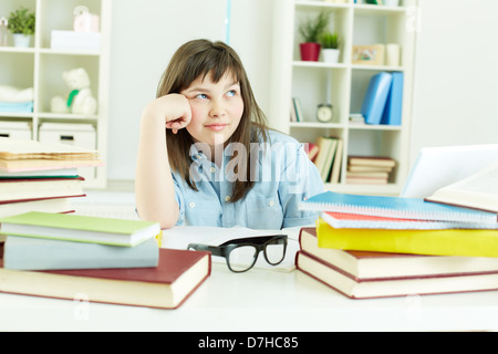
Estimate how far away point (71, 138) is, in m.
2.713
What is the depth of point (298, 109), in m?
2.891
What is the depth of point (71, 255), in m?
0.603
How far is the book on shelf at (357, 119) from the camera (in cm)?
292.1
